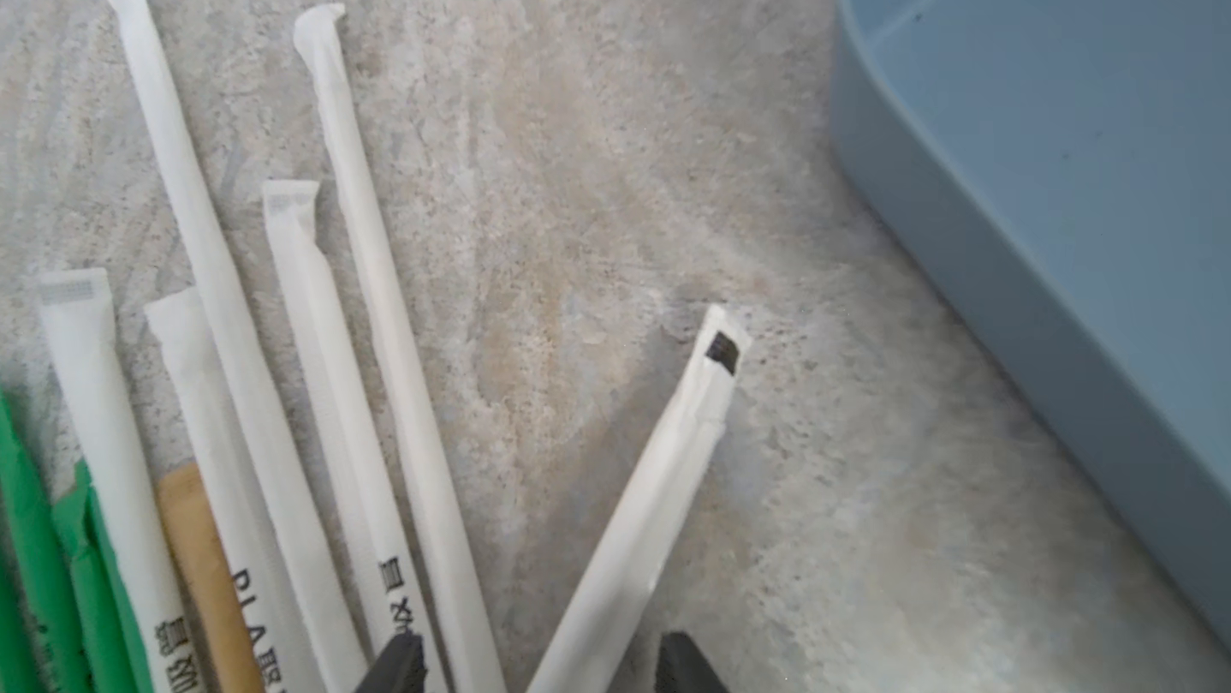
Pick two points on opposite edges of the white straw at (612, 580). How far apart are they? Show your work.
Real span ≈ 1.2 cm
Opposite edges: (586, 567), (649, 598)
Span in the image = sqrt((649 - 586)^2 + (598 - 567)^2) = 70 px
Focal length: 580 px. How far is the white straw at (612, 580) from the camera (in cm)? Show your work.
Distance from the camera = focal length * real span / span in the image = 580 * 1.2 / 70 = 9.9 cm
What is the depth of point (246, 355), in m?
0.13
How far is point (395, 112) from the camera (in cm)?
13.1
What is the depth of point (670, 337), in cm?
11.1
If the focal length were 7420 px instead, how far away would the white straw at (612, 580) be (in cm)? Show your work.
Distance from the camera = focal length * real span / span in the image = 7420 * 1.2 / 70 = 127.2 cm
